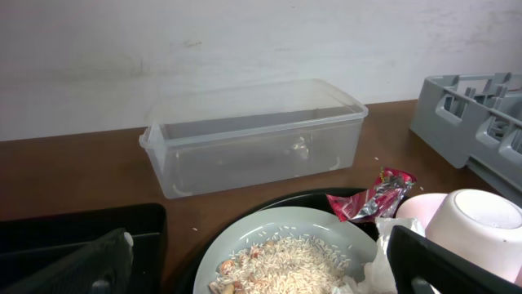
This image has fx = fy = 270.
Prompt: Determine the axial distance between the fingertips and the white cup at (481, 224). Use cm. Write numbers in words.
Response: eight centimetres

Prompt: In which direction and by how much should the end effector translate sideways to align with the white cup at (481, 224)? Use cm. Write numbers in words.
Response: seventeen centimetres right

